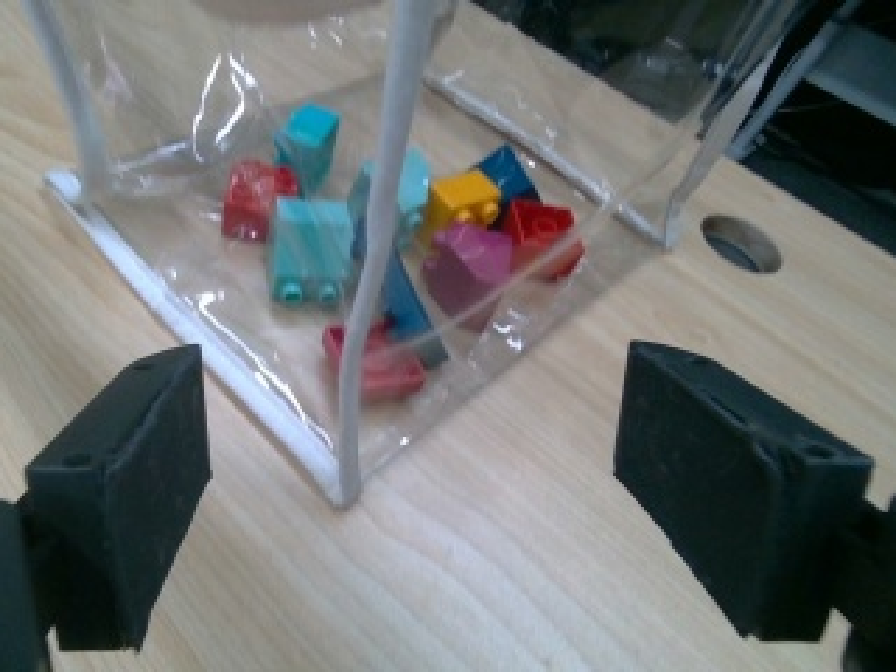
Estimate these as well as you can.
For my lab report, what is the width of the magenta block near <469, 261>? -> That'd be about 34 mm.
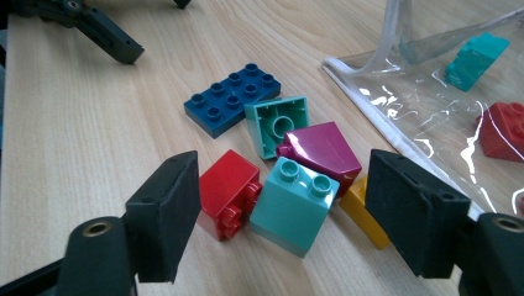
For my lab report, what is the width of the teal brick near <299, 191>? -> That'd be about 30 mm.
